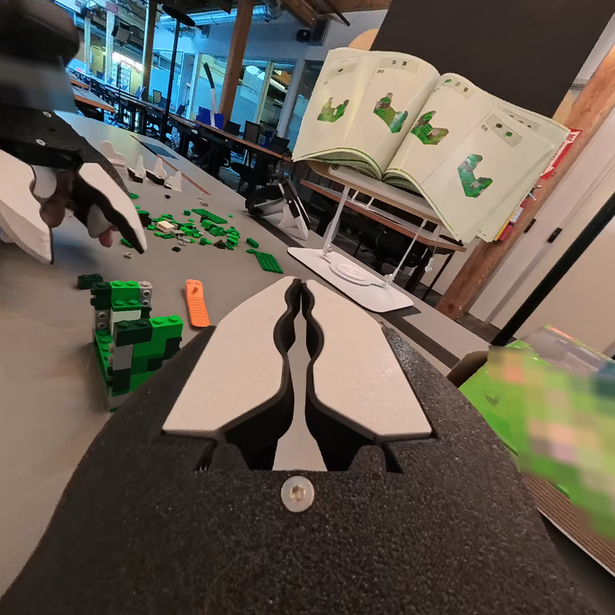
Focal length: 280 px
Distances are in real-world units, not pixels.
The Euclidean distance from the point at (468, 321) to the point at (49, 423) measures 359.0 cm.
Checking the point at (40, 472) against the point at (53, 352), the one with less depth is the point at (40, 472).
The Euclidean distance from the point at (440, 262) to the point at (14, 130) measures 405.8 cm.
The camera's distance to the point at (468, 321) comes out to 316.5 cm.
